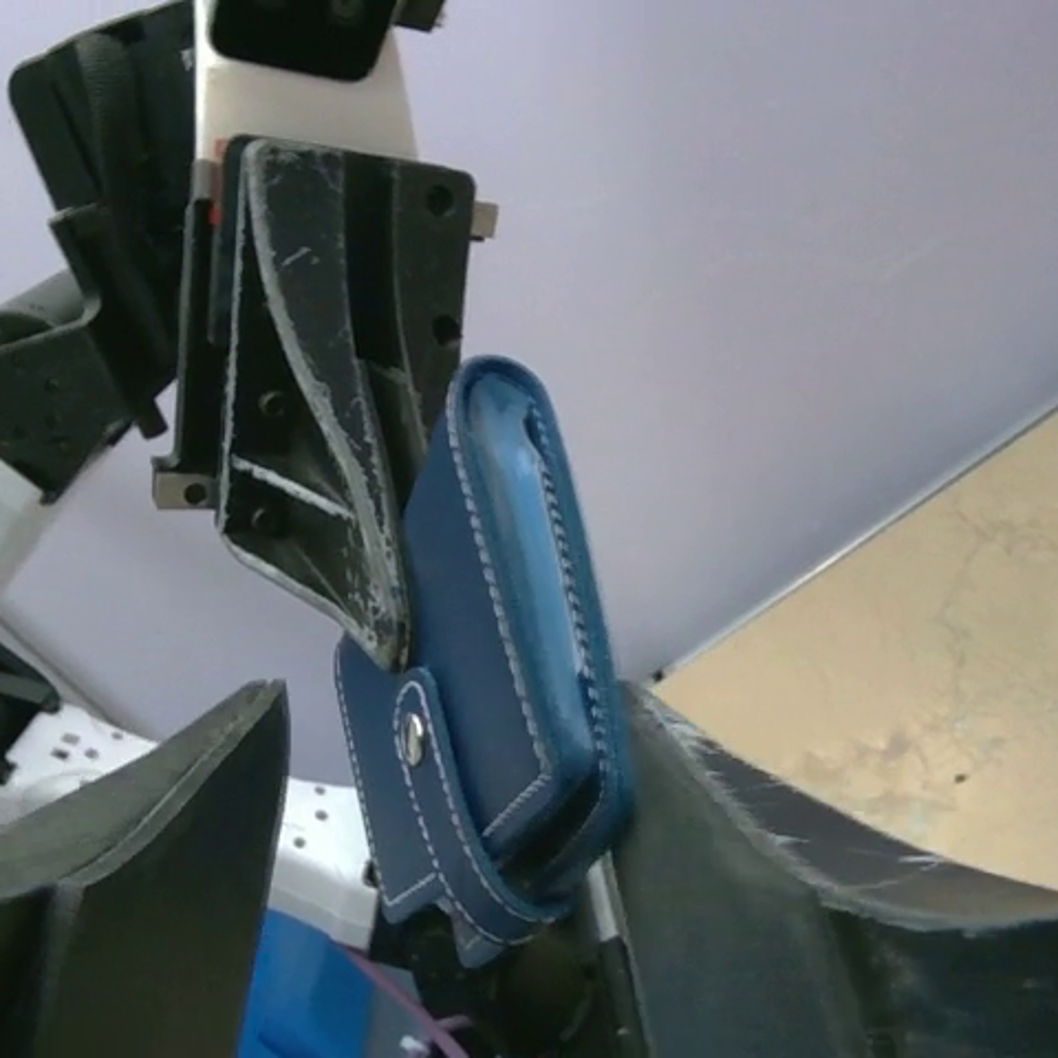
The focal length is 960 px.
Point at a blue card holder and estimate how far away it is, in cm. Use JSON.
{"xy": [488, 732], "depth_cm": 15.4}
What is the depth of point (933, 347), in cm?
67.7
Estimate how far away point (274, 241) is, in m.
0.215
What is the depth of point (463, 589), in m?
0.161
